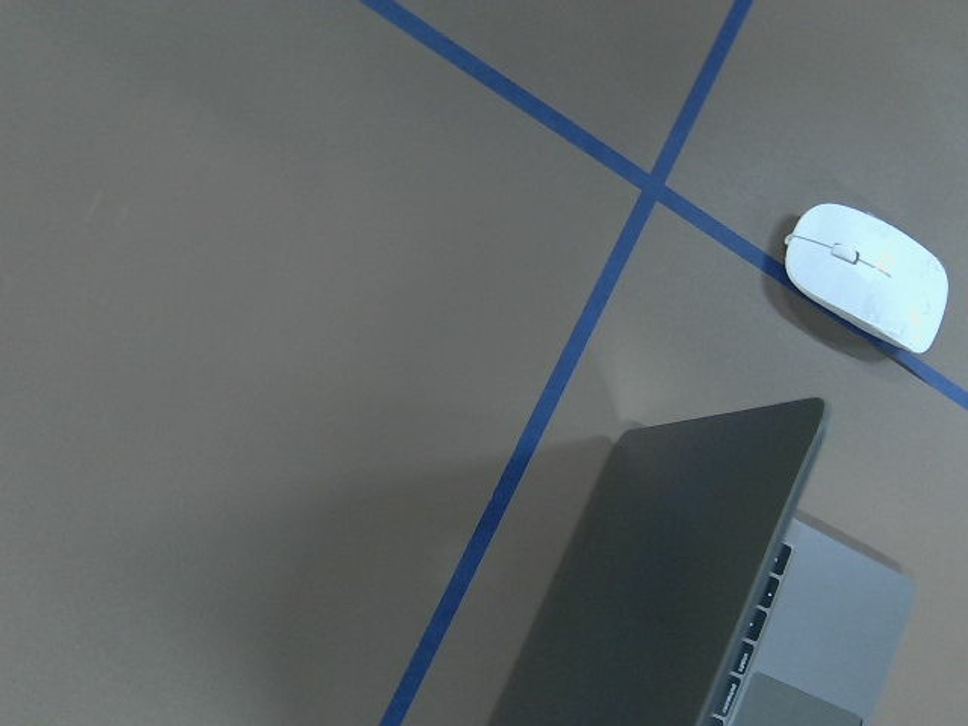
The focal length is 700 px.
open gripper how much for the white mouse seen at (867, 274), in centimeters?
6.0

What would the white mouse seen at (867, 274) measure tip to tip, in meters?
0.103

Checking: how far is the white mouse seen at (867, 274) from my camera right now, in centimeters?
38.2

